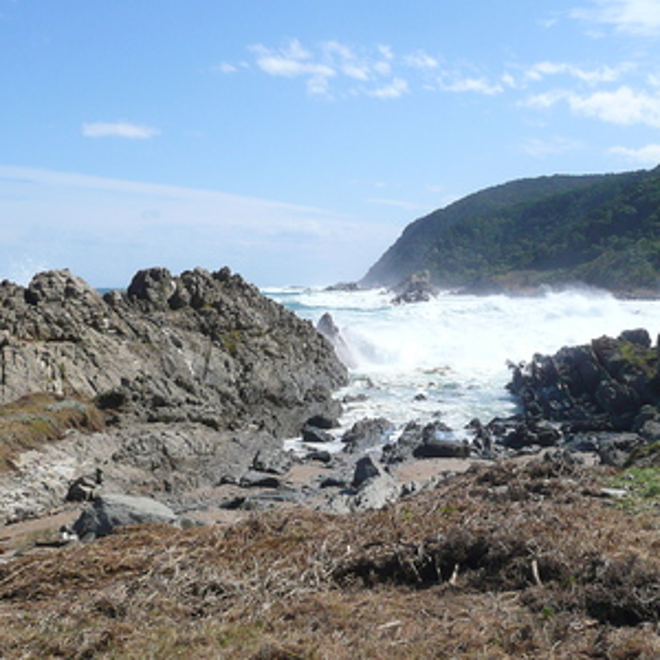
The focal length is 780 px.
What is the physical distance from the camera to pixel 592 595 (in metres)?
5.74

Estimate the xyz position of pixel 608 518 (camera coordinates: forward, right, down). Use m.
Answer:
(8.38, 3.09, 2.09)

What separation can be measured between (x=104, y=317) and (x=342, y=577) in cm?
1615

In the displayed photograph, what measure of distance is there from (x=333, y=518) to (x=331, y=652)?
3.95m

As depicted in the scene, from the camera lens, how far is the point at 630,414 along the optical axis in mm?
19017

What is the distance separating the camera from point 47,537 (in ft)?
35.1

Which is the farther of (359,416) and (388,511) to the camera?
(359,416)

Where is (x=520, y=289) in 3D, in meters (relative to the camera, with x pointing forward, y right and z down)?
(73.92, 18.50, -3.94)

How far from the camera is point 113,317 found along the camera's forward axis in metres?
21.9

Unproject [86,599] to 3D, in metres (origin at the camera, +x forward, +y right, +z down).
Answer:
(6.62, -1.92, 2.16)

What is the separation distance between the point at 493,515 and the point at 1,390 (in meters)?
12.8

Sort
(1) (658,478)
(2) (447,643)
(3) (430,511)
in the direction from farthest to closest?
(1) (658,478)
(3) (430,511)
(2) (447,643)

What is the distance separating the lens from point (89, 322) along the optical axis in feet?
70.3

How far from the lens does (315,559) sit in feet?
23.6

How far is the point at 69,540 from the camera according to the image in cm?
1024

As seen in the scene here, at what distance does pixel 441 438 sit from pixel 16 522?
29.6 feet

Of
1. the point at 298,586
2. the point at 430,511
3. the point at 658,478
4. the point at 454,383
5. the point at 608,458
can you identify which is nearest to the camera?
the point at 298,586

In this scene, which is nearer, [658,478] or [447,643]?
[447,643]

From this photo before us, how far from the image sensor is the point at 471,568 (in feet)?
22.3

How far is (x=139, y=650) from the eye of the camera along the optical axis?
5.49 m

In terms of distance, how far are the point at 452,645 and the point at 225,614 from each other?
72.4 inches

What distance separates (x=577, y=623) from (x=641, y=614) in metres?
0.47

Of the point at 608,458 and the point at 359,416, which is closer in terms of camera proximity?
the point at 608,458
